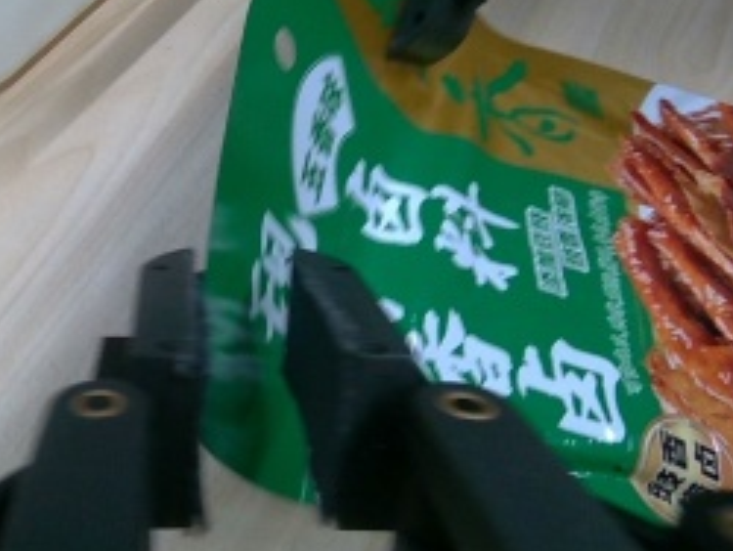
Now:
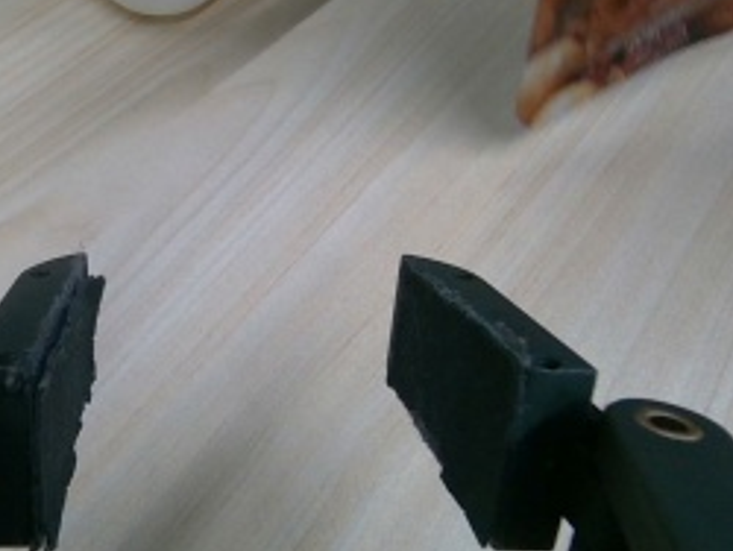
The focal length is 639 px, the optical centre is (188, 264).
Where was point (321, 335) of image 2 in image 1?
hidden
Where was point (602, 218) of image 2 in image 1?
hidden
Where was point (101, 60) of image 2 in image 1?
out of view
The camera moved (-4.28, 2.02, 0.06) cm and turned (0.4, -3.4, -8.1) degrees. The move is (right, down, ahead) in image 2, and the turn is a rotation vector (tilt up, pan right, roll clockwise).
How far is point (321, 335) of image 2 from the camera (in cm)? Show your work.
Same point in image 1: hidden, so can't triangulate
Depth by eye ~ 17.2 cm
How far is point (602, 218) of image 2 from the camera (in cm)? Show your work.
Same point in image 1: hidden, so can't triangulate
Depth by eye ~ 19.1 cm
